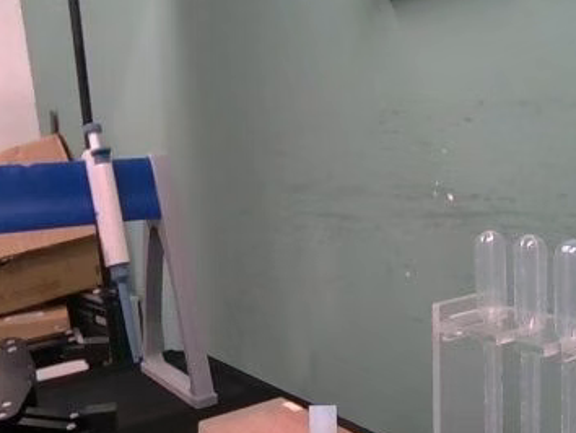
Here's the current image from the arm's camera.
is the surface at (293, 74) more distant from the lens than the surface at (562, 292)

Yes.

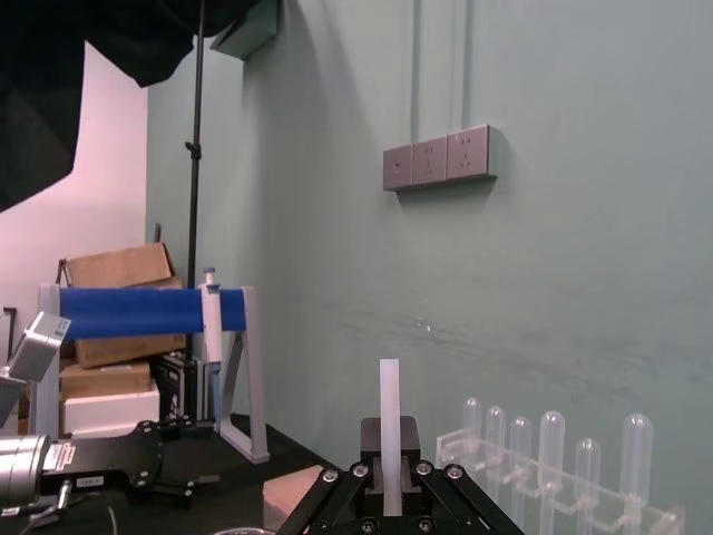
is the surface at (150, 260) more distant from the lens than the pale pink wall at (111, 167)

No.

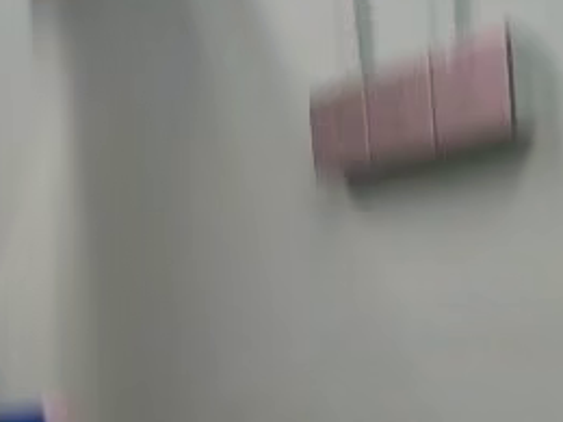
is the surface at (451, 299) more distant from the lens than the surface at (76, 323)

No.

